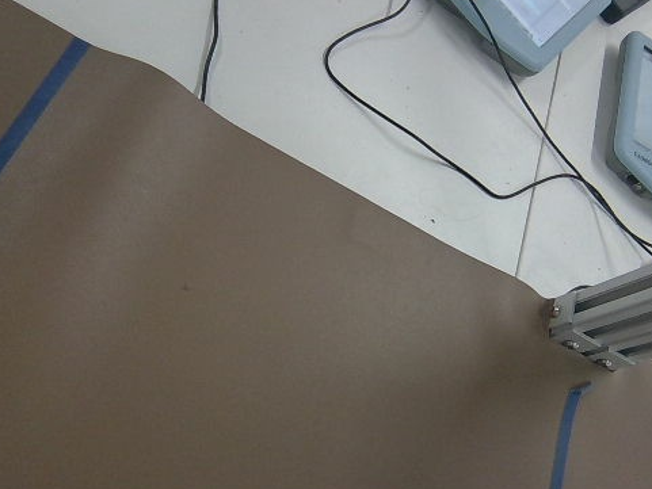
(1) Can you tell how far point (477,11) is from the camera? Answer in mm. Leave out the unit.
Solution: 682
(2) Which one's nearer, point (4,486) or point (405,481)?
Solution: point (4,486)
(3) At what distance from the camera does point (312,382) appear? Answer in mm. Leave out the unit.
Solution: 372
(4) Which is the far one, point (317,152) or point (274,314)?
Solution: point (317,152)
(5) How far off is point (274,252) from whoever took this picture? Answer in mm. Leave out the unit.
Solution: 393
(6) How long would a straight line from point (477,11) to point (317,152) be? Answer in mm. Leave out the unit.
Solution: 263
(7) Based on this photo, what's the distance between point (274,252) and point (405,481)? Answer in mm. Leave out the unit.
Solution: 160
